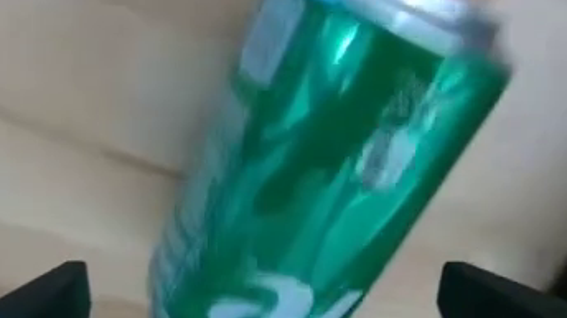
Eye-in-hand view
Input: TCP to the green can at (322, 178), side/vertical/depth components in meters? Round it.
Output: right: 0.01 m, up: 0.02 m, forward: 0.02 m
